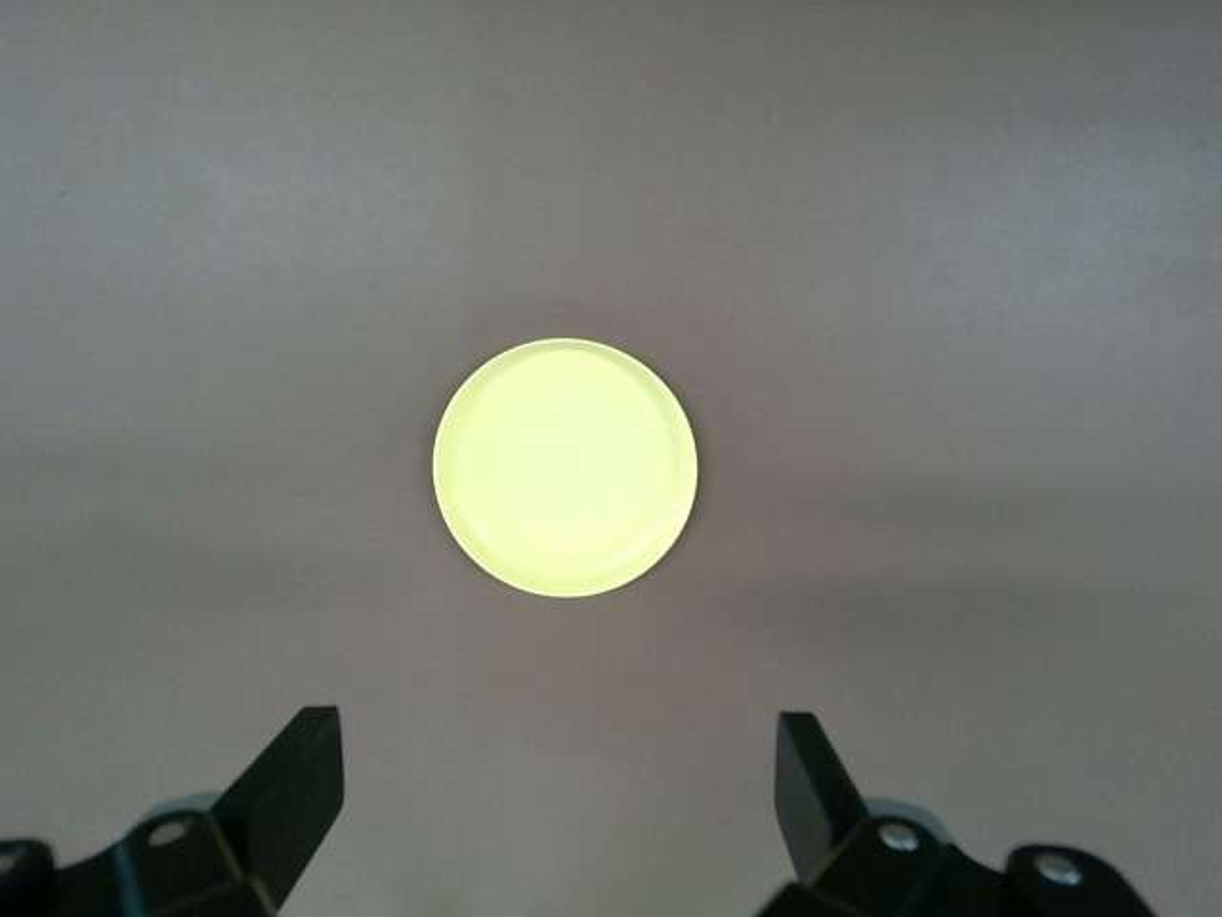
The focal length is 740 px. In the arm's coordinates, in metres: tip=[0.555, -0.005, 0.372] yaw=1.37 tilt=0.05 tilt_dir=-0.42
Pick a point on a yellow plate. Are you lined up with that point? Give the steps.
Yellow plate: at (566, 444)
Going straight down, the gripper lands at: (601, 459)
Error right in the image ≈ -0.025 m
Error up in the image ≈ 0.011 m
Image right, in the arm's axes = (cos(yaw), sin(yaw)) = (cos(1.37), sin(1.37)) = (0.199, 0.980)
Image up, in the arm's axes = (-sin(yaw), cos(yaw)) = (-0.980, 0.199)
Move = error right × image right + error up × image up = -0.025 × (0.199, 0.980) + 0.011 × (-0.980, 0.199) = (-0.016, -0.022) m
New position = tip + move = (0.555, -0.005) + (-0.016, -0.022) = (0.539, -0.027) m
Length of the move = √((-0.016)² + (-0.022)²) = 0.027 m
Lined up (within 0.02 m)? 0.027 ≥ 0.02, so no
